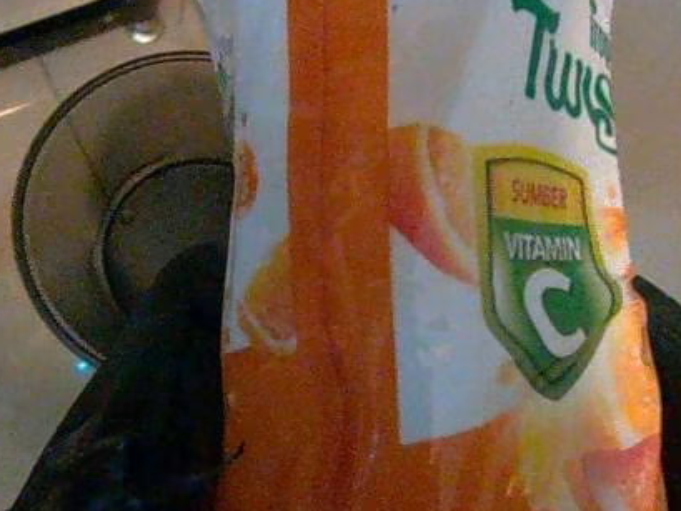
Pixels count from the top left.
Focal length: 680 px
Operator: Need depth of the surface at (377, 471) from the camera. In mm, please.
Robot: 61 millimeters.
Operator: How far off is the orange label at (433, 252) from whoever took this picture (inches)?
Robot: 2.5 inches.
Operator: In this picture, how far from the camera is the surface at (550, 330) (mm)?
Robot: 65 millimeters.
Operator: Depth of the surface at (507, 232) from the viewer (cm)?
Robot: 6.4 centimeters.
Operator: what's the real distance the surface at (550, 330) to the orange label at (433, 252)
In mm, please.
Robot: 14 millimeters.
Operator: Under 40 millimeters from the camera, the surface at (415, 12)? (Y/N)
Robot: N.
